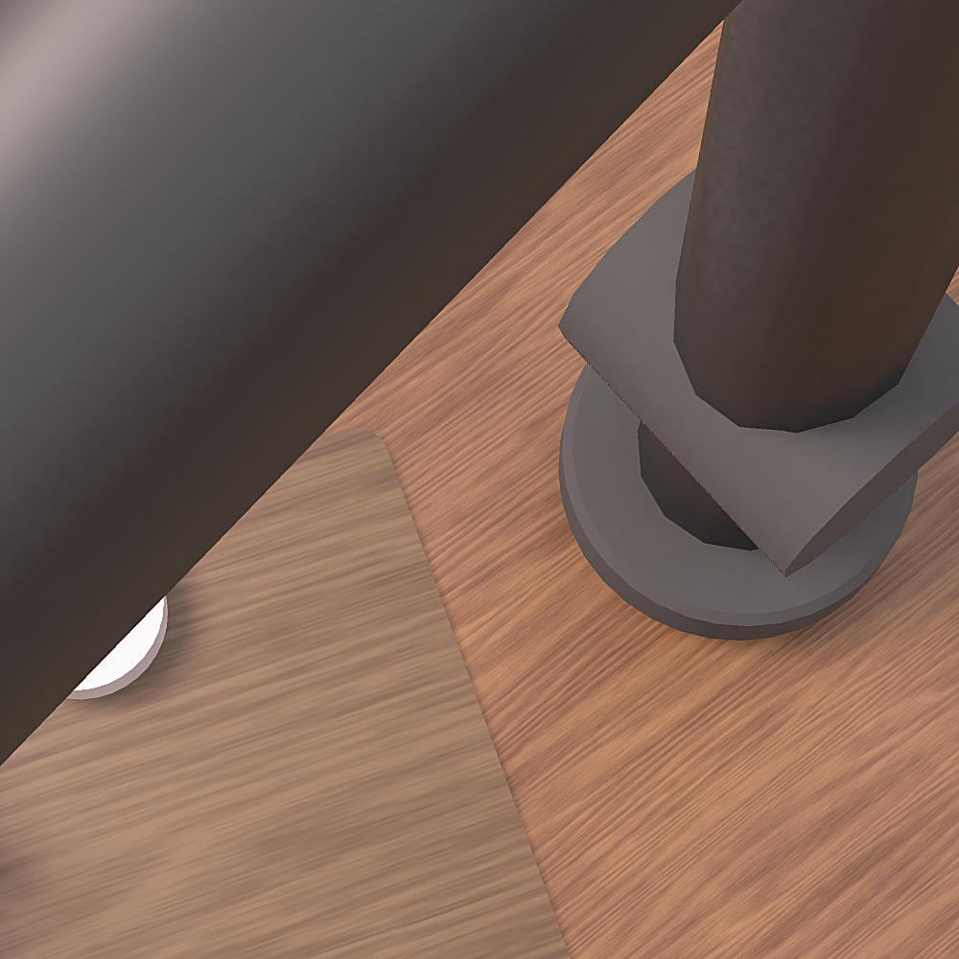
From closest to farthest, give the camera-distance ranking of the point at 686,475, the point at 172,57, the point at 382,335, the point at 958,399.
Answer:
1. the point at 172,57
2. the point at 382,335
3. the point at 958,399
4. the point at 686,475

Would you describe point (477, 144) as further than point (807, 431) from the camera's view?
No

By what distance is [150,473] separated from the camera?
1.151 feet

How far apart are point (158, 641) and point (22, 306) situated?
28.72 inches

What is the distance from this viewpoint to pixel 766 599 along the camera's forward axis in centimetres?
104.4

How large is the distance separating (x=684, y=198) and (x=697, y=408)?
0.233 feet

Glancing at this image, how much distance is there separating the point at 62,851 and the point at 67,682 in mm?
689

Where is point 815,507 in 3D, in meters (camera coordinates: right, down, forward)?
(0.113, 0.009, 0.889)

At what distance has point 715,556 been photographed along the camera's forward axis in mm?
1048

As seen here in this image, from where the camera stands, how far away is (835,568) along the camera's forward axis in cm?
104.8

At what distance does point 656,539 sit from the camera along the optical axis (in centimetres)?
104.9

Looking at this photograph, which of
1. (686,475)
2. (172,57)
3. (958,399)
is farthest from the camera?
(686,475)

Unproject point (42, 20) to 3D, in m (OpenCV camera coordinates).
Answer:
(-0.056, -0.058, 0.337)

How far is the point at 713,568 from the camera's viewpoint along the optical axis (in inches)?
41.21

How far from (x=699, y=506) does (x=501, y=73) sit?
0.681m

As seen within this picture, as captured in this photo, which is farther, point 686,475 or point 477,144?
point 686,475

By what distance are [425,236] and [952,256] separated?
0.415 m

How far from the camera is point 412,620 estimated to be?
1072mm

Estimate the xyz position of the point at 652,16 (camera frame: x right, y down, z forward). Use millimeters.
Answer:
(23, -60, 345)

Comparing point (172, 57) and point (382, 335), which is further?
point (382, 335)

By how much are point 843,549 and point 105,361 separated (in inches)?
29.00

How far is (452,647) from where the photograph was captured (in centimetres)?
106.9

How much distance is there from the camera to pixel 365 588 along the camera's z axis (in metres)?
1.075
